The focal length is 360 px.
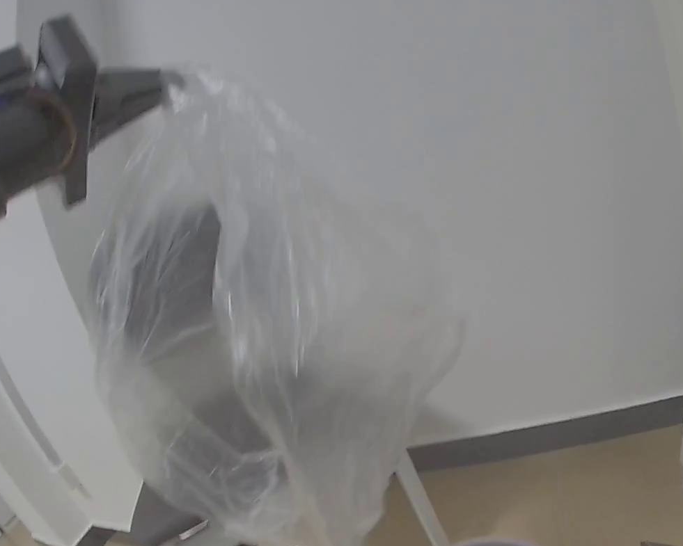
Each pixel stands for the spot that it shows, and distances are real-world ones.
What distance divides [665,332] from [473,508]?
0.602m

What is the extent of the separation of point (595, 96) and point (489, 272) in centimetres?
39.4

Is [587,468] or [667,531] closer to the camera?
[667,531]

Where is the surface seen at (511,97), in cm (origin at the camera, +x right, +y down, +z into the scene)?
(27.7, -33.3, 59.5)

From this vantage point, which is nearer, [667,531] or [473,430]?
[667,531]

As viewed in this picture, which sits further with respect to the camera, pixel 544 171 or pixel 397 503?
pixel 397 503

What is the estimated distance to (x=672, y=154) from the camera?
49.3 cm

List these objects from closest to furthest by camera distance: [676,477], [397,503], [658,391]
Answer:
[676,477] → [658,391] → [397,503]

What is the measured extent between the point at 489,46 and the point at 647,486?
0.937 metres

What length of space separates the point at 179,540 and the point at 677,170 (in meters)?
0.990

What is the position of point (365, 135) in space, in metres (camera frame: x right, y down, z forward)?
(0.035, -0.263, 0.707)

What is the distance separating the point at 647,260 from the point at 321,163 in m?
0.679

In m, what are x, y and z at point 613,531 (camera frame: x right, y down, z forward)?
(0.484, 0.471, 0.415)

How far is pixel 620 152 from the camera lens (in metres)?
0.536

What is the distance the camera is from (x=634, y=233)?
1.807ft

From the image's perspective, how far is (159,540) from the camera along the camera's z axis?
344 millimetres

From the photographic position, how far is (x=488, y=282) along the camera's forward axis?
0.683 m

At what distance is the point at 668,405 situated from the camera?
0.568 m

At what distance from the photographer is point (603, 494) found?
1.657 feet

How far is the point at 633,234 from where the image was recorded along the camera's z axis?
0.553 metres

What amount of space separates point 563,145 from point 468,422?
0.645 meters

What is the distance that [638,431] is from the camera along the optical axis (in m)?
0.607

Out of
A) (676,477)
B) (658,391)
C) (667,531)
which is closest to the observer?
(667,531)
